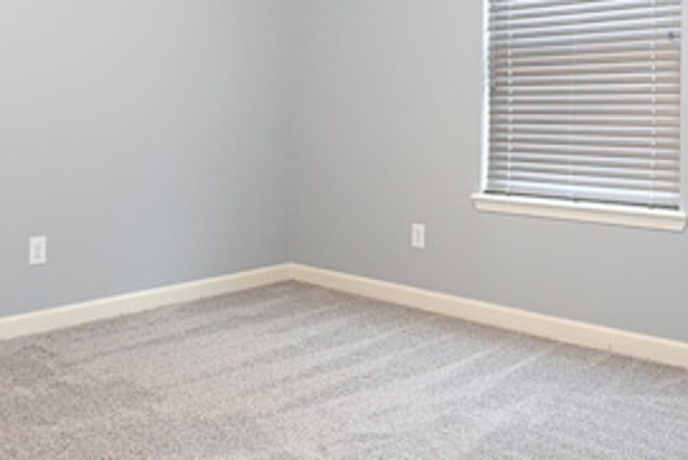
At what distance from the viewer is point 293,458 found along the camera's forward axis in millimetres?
2313

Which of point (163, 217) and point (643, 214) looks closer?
point (643, 214)

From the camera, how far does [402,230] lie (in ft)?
13.3

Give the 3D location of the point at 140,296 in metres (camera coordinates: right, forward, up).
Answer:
(-1.01, 3.85, -0.31)

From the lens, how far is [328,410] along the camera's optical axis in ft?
8.79

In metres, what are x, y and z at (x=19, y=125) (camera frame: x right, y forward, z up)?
(-1.43, 3.30, 0.46)

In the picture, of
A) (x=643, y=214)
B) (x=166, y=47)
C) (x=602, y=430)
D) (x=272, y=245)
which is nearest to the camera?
(x=602, y=430)

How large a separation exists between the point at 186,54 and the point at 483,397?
226 centimetres

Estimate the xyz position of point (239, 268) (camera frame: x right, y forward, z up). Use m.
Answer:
(-0.58, 4.33, -0.19)

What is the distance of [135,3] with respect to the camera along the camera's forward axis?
12.0ft

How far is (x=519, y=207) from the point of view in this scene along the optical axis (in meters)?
3.60

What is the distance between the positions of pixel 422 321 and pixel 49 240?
1774 mm

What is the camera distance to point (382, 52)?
4027 millimetres

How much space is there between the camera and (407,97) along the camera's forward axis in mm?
3958

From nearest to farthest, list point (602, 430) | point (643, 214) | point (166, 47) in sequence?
point (602, 430), point (643, 214), point (166, 47)

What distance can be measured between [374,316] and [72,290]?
143 centimetres

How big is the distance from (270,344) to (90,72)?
1506mm

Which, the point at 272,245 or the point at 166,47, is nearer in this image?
the point at 166,47

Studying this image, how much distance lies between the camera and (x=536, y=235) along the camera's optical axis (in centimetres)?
357

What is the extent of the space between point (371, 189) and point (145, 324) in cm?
136

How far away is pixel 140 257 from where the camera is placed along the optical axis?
12.6 ft

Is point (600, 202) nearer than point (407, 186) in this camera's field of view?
Yes

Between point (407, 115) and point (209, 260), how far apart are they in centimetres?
131
